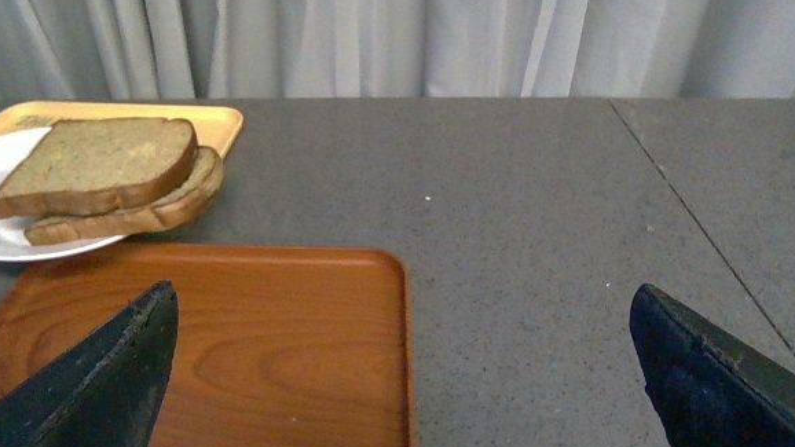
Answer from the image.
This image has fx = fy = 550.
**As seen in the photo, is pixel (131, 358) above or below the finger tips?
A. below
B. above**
A

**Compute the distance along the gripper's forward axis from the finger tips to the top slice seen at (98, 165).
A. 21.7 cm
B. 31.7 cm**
B

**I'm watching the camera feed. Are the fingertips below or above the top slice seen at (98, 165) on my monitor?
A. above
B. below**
B

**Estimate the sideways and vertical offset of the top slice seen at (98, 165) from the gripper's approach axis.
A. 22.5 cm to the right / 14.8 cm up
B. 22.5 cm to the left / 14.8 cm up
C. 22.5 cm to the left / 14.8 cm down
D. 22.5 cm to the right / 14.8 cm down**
C

